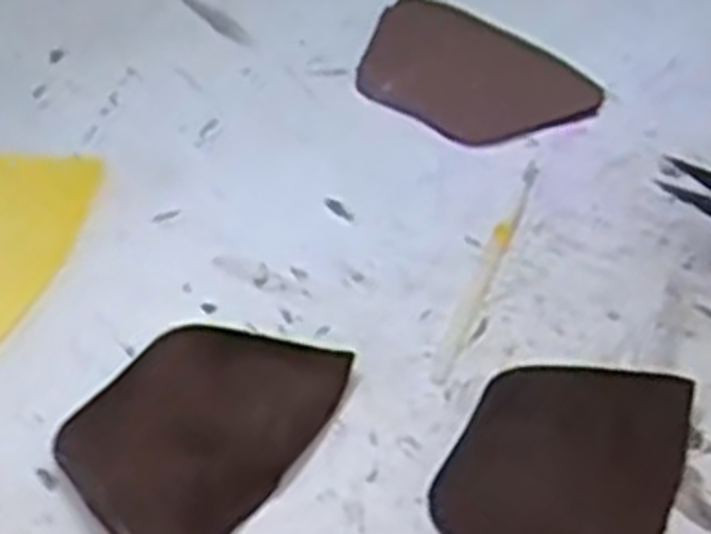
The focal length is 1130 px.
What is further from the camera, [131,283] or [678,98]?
[678,98]

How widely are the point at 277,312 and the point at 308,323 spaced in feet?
0.043

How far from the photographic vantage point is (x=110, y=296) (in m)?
0.442

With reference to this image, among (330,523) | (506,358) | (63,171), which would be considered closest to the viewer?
(330,523)

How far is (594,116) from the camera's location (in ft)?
1.696

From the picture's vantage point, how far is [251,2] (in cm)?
58.3

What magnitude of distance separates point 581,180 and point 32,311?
0.762ft

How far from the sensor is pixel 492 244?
0.458 m

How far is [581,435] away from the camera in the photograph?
38.8cm

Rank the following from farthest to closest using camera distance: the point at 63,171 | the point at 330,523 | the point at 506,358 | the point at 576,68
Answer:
1. the point at 576,68
2. the point at 63,171
3. the point at 506,358
4. the point at 330,523

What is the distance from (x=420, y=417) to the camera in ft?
1.318

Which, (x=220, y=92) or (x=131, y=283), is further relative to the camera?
(x=220, y=92)

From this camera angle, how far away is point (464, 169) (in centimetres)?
49.0

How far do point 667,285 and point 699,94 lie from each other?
132 mm

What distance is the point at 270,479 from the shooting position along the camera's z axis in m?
0.383

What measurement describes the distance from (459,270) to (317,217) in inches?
2.52

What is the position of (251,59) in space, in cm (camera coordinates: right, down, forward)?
(-5.0, -10.1, 55.1)

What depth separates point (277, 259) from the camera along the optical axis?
452mm

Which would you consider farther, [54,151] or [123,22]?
[123,22]

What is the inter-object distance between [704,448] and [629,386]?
33 mm

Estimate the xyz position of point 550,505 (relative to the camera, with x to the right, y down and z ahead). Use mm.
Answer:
(64, 78, 372)

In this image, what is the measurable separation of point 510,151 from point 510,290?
0.083m

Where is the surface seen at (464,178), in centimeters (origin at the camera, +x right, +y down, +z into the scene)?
(4.7, -3.8, 48.5)
